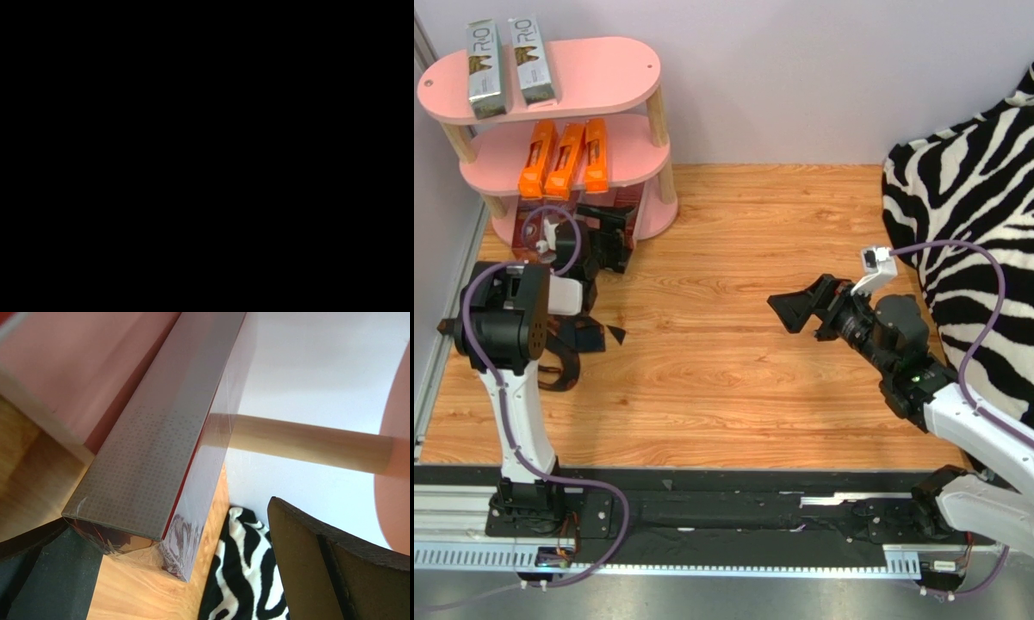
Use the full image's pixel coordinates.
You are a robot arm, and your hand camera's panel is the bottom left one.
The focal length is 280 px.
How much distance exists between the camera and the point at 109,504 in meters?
0.095

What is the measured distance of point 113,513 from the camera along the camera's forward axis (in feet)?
0.304

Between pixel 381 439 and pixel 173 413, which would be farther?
pixel 381 439

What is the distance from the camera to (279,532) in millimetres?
131

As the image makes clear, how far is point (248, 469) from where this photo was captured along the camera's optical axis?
0.568 m

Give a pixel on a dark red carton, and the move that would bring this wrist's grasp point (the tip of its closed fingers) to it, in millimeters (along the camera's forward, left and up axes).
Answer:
[170, 434], offset (-35, 6, 33)

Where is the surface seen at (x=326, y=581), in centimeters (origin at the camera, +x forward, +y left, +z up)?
(8.8, -3.8, -3.6)

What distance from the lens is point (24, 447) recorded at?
0.385ft

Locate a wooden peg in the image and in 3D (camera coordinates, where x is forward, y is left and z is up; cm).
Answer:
(311, 443), at (21.7, -8.1, 1.7)

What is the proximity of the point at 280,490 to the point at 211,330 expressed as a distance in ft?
1.598

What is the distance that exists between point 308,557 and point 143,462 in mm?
70

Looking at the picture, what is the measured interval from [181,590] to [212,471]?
0.342m

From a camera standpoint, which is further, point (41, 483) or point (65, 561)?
point (41, 483)

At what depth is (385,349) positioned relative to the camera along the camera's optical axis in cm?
28.7

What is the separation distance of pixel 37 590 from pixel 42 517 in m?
0.069

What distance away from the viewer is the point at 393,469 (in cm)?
19.2

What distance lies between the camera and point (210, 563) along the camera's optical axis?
0.630m

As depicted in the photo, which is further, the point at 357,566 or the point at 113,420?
the point at 113,420

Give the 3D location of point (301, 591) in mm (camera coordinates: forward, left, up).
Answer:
(107, -37, -48)
